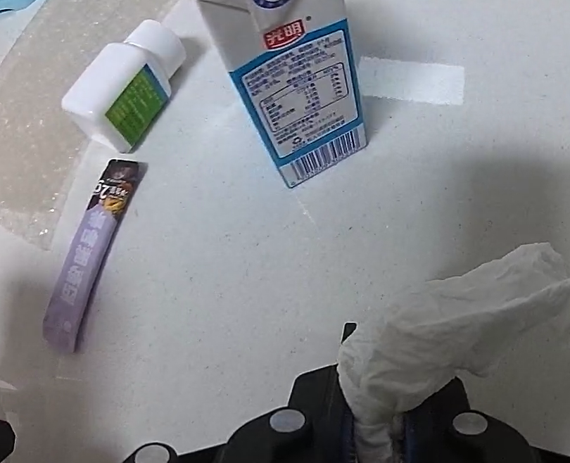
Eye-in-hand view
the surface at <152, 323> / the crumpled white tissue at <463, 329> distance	0.15 m
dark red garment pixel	can't see any dark red garment
